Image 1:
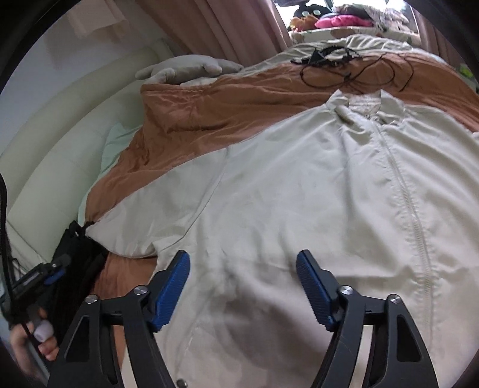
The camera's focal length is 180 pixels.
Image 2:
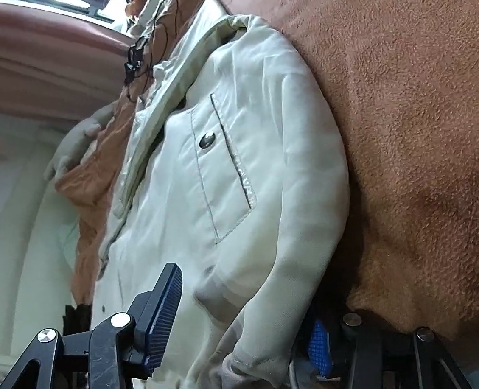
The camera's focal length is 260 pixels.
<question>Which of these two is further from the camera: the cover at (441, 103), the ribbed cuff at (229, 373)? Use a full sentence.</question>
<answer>Of the cover at (441, 103) and the ribbed cuff at (229, 373), the camera is farther from the ribbed cuff.</answer>
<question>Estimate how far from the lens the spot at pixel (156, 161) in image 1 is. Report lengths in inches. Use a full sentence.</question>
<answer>The z-distance from the camera to the spot at pixel (156, 161) in image 1 is 23.8 inches.</answer>
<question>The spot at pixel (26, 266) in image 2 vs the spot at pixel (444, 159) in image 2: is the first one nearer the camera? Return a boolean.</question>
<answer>False</answer>
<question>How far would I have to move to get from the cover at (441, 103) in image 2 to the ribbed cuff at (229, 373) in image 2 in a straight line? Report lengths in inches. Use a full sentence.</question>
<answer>As the crow flies, the cover at (441, 103) in image 2 to the ribbed cuff at (229, 373) in image 2 is 5.5 inches.</answer>
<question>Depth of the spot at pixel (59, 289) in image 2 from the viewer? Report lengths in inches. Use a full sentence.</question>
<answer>The camera's distance to the spot at pixel (59, 289) in image 2 comes out to 43.4 inches.</answer>
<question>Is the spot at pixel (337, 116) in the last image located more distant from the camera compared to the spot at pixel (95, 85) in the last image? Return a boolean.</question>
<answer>False</answer>
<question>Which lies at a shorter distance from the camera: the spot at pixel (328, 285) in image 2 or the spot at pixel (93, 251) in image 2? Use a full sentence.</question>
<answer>Between the spot at pixel (328, 285) in image 2 and the spot at pixel (93, 251) in image 2, the one more in the foreground is the spot at pixel (328, 285) in image 2.</answer>
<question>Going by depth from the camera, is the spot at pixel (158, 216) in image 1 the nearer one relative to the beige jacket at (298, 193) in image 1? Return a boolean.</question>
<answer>False</answer>
